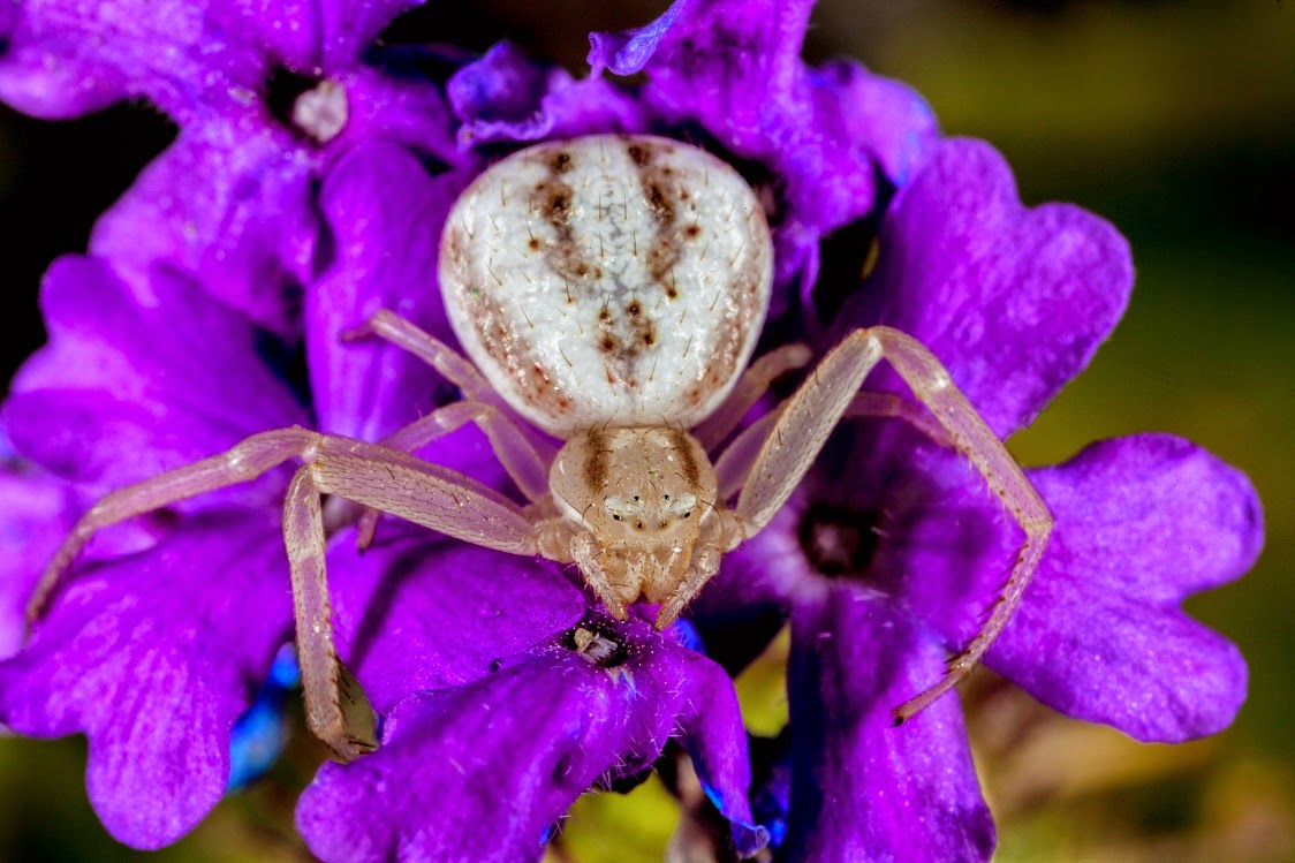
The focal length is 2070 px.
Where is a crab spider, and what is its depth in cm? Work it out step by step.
Pixel: (603, 377)
Edge pixels: (51, 564), (921, 346)
Apparent size = sqrt((921 - 51)**2 + (564 - 346)**2) = 897 px
True size ~ 1.5 cm
Distance = focal length * true size / apparent size = 2070 * 1.5 / 897 = 3.5 cm
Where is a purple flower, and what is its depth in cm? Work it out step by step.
Pixel: (961, 544)
Edge pixels: (915, 855), (1054, 207)
Apparent size = sqrt((1054 - 915)**2 + (855 - 207)**2) = 663 px
True size ~ 1.1 cm
Distance = focal length * true size / apparent size = 2070 * 1.1 / 663 = 3.4 cm
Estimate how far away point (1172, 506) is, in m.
0.03
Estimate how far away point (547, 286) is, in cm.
3.6
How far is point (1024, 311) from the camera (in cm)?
3.4
